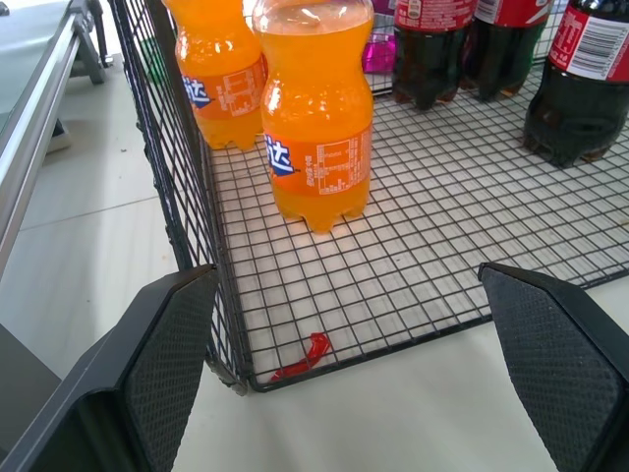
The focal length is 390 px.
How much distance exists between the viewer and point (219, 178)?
0.30m

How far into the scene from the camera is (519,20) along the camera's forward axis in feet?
0.97

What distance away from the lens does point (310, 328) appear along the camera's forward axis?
0.20 meters

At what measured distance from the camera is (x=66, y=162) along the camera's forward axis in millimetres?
329

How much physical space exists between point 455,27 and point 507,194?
137mm

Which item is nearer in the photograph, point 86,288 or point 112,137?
point 86,288

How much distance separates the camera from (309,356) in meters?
0.18

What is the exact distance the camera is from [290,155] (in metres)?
0.20

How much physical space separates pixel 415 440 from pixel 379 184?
0.562 ft

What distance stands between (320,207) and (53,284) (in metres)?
0.17

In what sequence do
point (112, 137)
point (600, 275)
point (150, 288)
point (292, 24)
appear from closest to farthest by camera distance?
point (150, 288)
point (292, 24)
point (600, 275)
point (112, 137)

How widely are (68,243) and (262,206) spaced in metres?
0.13

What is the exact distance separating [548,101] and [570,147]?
34 millimetres

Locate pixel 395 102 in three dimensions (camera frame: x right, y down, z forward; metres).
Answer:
(0.076, -0.127, 0.363)

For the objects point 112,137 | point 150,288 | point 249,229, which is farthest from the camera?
point 112,137

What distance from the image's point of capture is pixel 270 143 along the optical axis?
209mm

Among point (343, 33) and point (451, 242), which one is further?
point (451, 242)

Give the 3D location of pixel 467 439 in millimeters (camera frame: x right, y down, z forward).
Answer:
(60, 79, 150)

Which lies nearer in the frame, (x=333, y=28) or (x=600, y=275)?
(x=333, y=28)

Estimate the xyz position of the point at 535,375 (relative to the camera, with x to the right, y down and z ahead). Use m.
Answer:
(0.046, 0.028, 0.079)

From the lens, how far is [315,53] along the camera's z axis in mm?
175

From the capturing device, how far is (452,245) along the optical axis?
22.9 centimetres

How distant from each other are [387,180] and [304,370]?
0.507ft
